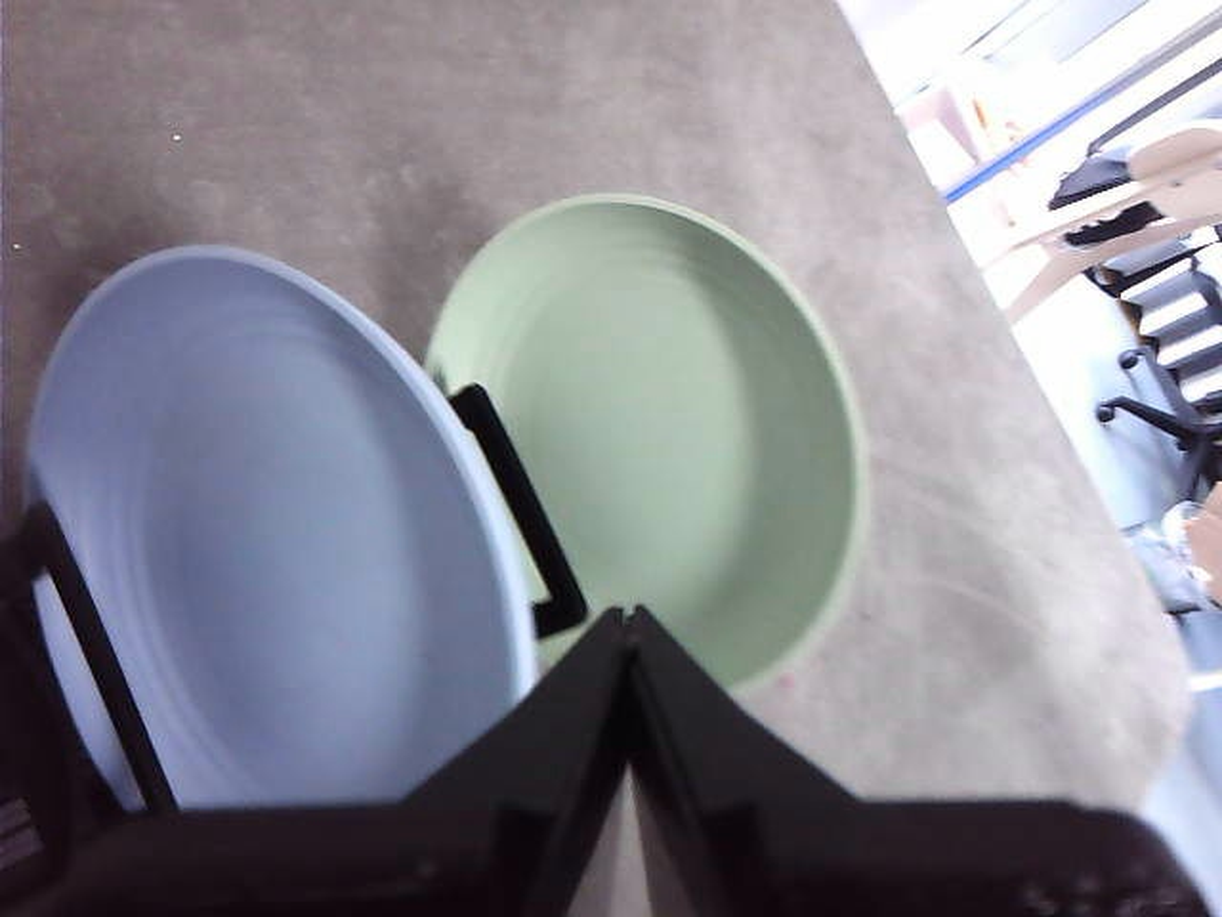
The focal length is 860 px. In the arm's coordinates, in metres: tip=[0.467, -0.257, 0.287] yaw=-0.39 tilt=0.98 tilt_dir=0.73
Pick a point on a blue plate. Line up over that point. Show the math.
Blue plate: pixel (249, 535)
Where the gripper would land: (233, 824)
Error right in the image ≈ -0.030 m
Error up in the image ≈ 0.073 m
Image right, in the arm's axes = (cos(yaw), sin(yaw)) = (cos(-0.39), sin(-0.39)) = (0.925, -0.380)
Image up, in the arm's axes = (-sin(yaw), cos(yaw)) = (0.380, 0.925)
Move = error right × image right + error up × image up = -0.030 × (0.925, -0.380) + 0.073 × (0.380, 0.925) = (0.000, 0.079) m
New position = tip + move = (0.467, -0.257) + (0.000, 0.079) = (0.467, -0.178) m
Distance to move = √(0.000² + 0.079²) = 0.079 m
Lined up already (within 0.02 m)? 0.079 ≥ 0.02, so no
